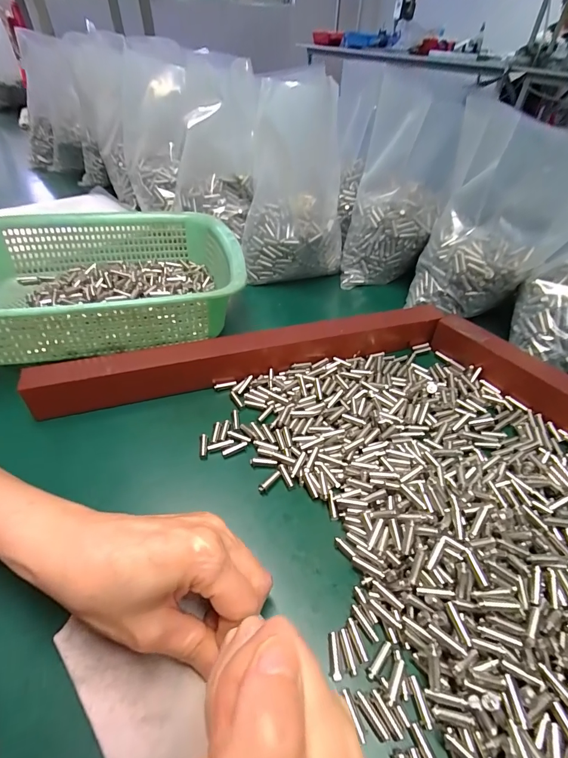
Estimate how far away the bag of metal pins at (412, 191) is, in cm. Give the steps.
Edges: (429, 69), (378, 285)
Physical size ~ 27.7 cm
Apparent size = sqrt((429 - 378)**2 + (285 - 69)**2) = 222 px
Focal length ~ 370 px
Depth = focal length * physical size / apparent size = 370 * 27.7 / 222 = 46.2 cm
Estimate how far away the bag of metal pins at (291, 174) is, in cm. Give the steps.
Edges: (287, 71), (293, 280)
Physical size ~ 26.0 cm
Apparent size = sqrt((293 - 287)**2 + (280 - 71)**2) = 209 px
Depth = focal length * physical size / apparent size = 370 * 26.0 / 209 = 46.0 cm
